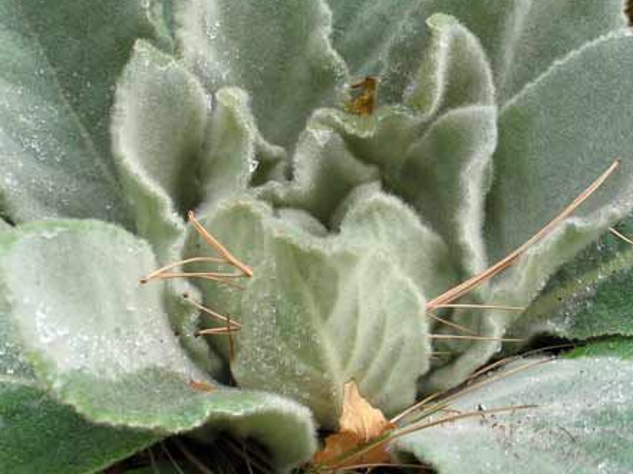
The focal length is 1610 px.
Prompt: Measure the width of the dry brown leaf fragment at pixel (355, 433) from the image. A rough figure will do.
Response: Roughly 26 mm.

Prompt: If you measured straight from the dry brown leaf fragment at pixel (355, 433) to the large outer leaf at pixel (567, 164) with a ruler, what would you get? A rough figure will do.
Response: Somewhere around 147 mm.

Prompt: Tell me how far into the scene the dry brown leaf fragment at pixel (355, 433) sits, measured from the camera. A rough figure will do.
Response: It's 598 mm away.

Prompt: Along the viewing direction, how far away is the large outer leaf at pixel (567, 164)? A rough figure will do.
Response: Approximately 662 mm.

